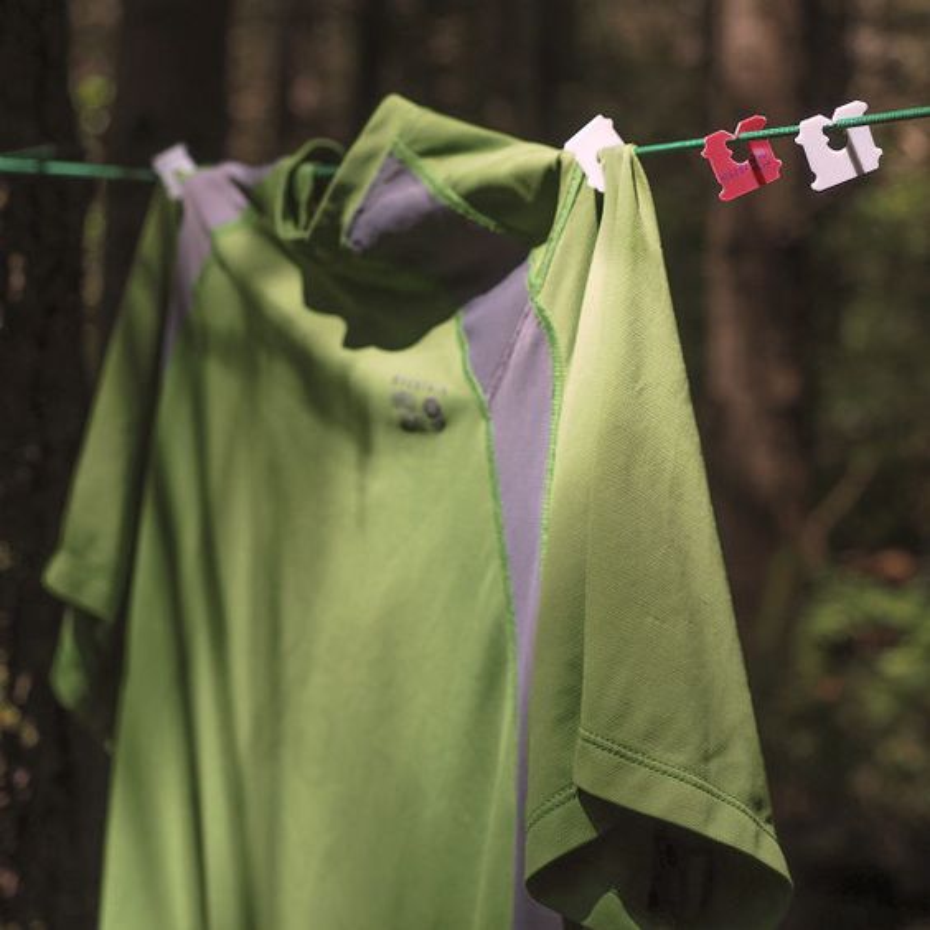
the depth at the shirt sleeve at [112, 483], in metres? About 0.697 metres
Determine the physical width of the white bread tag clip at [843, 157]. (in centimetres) About 2.3 centimetres
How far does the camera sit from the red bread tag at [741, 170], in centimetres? About 56.5 centimetres
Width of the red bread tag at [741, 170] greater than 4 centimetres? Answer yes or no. No
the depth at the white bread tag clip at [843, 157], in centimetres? About 55.3 centimetres
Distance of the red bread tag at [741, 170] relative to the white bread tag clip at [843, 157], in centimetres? About 2.9 centimetres
